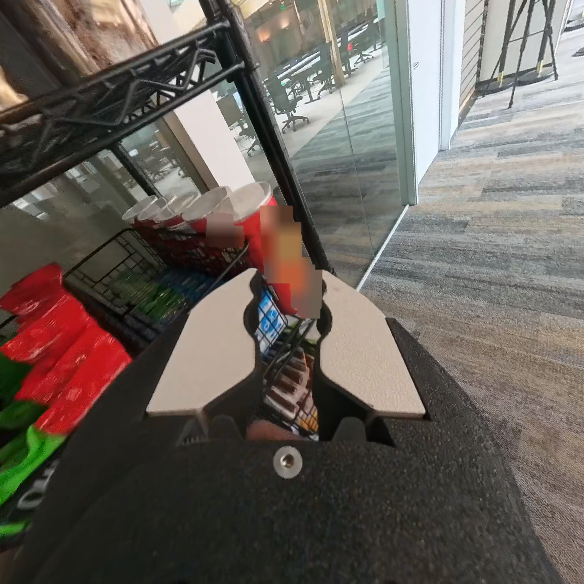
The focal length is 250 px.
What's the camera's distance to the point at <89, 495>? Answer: 0.047 m
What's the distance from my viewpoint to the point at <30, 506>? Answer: 0.180 m
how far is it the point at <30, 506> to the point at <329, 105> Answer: 1.423 m
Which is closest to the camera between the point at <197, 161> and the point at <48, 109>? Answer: the point at <48, 109>
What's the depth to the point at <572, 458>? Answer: 0.852 m
